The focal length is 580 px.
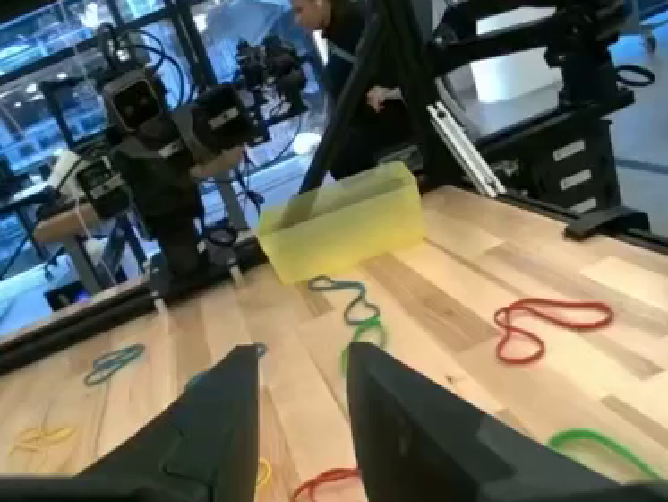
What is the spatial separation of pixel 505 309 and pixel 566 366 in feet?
0.30

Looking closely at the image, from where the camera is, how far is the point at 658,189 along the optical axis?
2.60m

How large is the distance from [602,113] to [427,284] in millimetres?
471

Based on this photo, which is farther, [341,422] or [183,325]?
[183,325]

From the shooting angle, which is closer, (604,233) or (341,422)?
(341,422)

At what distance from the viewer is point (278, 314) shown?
1.998 feet

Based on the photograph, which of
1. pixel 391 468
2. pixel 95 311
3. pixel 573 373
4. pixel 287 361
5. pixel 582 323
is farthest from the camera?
pixel 95 311

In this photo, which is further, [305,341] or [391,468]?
[305,341]

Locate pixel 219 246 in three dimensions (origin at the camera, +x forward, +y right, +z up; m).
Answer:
(0.812, -0.164, 0.006)

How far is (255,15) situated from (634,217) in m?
3.85

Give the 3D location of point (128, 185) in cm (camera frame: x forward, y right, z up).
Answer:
(57.0, -21.0, 6.7)

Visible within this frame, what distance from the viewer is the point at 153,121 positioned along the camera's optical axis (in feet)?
1.91

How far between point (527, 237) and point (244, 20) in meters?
3.80

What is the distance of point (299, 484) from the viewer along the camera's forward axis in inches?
14.36

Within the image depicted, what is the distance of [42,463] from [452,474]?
0.52m

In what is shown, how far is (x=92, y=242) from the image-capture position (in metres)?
2.16

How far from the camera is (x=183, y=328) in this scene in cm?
65.5

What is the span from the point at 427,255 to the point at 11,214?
4.09 metres

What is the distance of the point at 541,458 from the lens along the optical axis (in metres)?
0.07

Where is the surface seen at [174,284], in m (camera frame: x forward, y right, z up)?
(0.742, -0.210, -0.043)

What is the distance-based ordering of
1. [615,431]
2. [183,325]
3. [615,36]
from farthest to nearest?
[615,36] → [183,325] → [615,431]

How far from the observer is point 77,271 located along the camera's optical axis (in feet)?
6.64

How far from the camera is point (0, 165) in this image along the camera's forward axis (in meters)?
3.96
